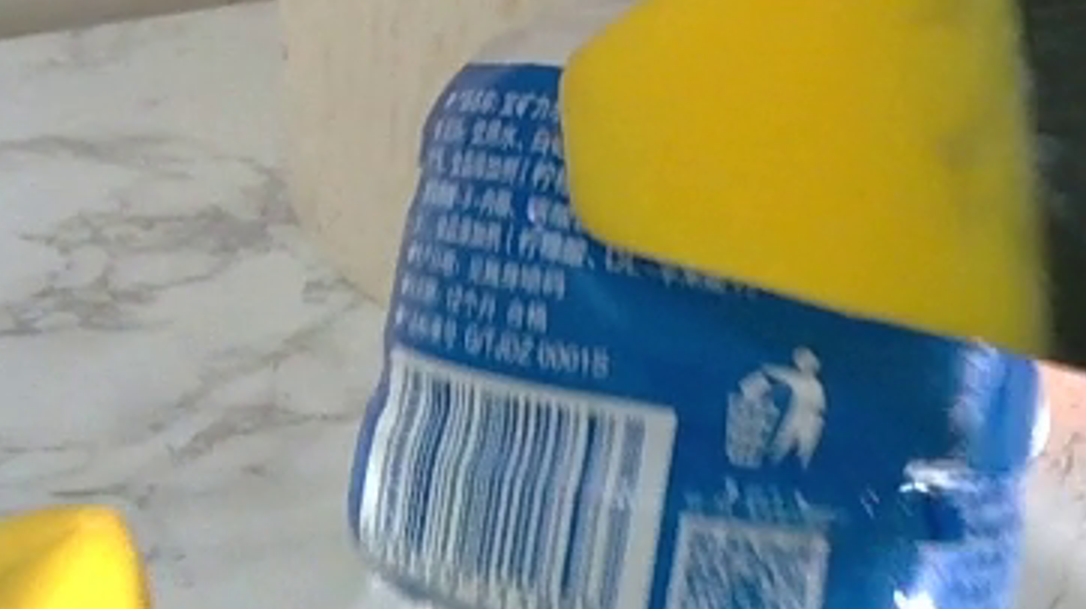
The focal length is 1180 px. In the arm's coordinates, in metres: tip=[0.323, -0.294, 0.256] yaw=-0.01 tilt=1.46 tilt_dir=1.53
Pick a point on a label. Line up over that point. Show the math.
Label: at (646, 463)
Going straight down, the gripper lands at: (709, 576)
Gap right in the image ≈ -0.008 m
Gap up in the image ≈ 0.001 m
Image right, in the arm's axes = (cos(yaw), sin(yaw)) = (cos(-0.01), sin(-0.01)) = (1.000, -0.010)
Image up, in the arm's axes = (-sin(yaw), cos(yaw)) = (0.010, 1.000)
Move = gap right · image right + gap up · image up = -0.008 · (1.000, -0.010) + 0.001 · (0.010, 1.000) = (-0.008, 0.001) m
Goal = tip + move = (0.323, -0.294) + (-0.008, 0.001) = (0.315, -0.293) m
Distance to move = √((-0.008)² + 0.001²) = 0.008 m
Already lined up (within 0.02 m)? 0.008 < 0.02, so yes
